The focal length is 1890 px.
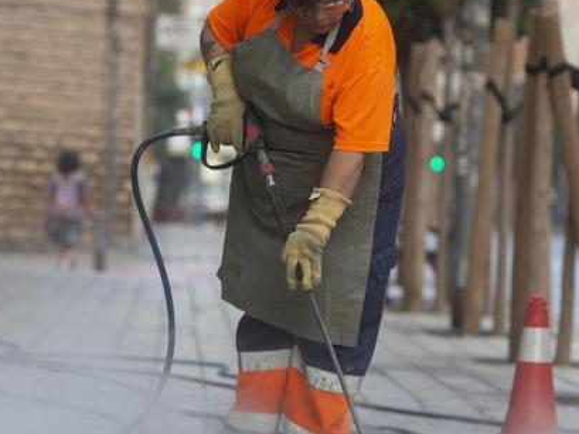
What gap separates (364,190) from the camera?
5.77m

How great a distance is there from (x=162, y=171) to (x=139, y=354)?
165ft

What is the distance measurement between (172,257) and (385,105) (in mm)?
23343

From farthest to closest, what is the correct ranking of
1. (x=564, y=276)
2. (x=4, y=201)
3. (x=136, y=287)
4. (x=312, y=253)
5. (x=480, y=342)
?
(x=4, y=201) > (x=136, y=287) > (x=480, y=342) > (x=564, y=276) > (x=312, y=253)

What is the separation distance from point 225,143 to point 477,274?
7.50 m

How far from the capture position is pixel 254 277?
231 inches

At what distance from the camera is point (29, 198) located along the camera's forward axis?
2837 cm

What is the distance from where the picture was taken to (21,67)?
28.5 m

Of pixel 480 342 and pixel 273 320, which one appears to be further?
pixel 480 342

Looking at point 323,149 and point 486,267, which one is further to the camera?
point 486,267

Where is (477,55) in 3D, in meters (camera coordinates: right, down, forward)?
(1.43, -1.22, 14.31)

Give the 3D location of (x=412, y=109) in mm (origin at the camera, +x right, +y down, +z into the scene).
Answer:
(1061, -927, 16273)

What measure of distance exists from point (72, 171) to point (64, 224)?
98 cm

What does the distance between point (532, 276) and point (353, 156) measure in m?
5.02

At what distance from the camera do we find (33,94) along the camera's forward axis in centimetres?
2849

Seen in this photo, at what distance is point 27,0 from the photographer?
2860cm

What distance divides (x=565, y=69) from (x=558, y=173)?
56.8 metres

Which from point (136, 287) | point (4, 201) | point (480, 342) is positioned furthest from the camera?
point (4, 201)

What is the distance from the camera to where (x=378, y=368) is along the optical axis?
10.6 metres

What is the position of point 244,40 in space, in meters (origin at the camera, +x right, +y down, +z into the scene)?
(-0.14, -0.55, 5.83)

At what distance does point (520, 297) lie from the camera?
10.7 metres

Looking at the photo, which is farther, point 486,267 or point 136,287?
point 136,287

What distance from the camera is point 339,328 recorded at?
579 cm
